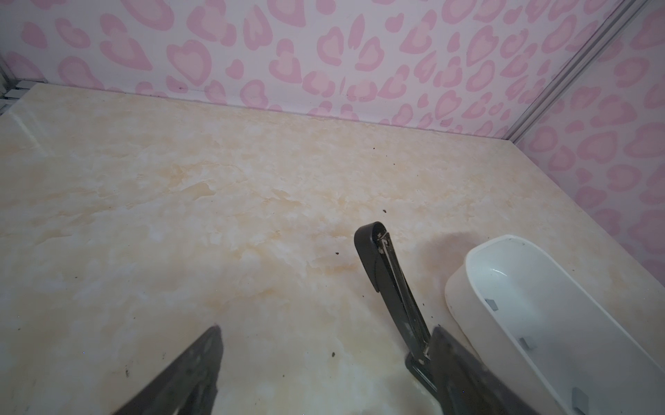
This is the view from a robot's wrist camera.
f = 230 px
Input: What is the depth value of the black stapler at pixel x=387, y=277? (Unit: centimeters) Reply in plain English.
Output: Seen from the camera, the black stapler at pixel x=387, y=277 lies at a depth of 22.0 cm.
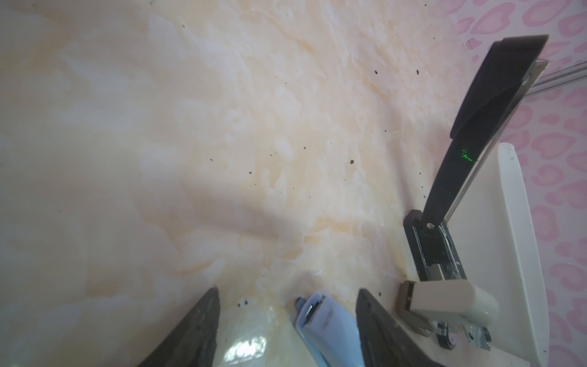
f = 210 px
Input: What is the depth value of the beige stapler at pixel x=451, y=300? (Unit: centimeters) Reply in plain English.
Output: Seen from the camera, the beige stapler at pixel x=451, y=300 lies at a depth of 13.9 cm.
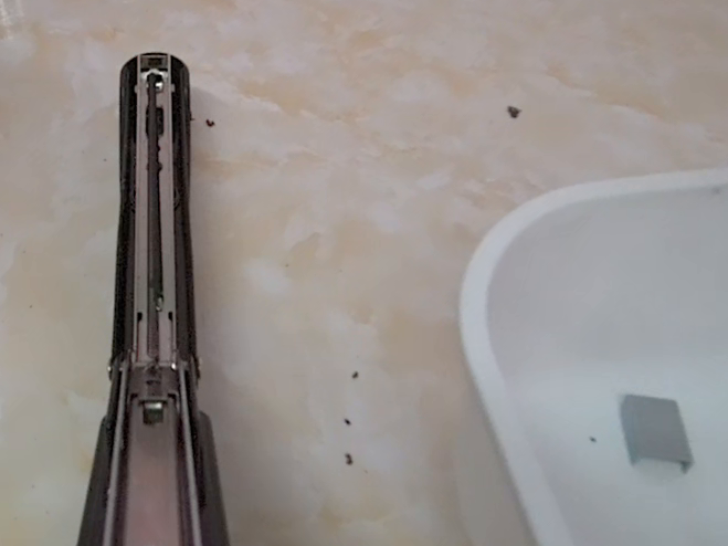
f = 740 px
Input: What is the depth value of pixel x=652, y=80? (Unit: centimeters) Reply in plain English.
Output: Seen from the camera, pixel x=652, y=80 lies at a depth of 36.1 cm.
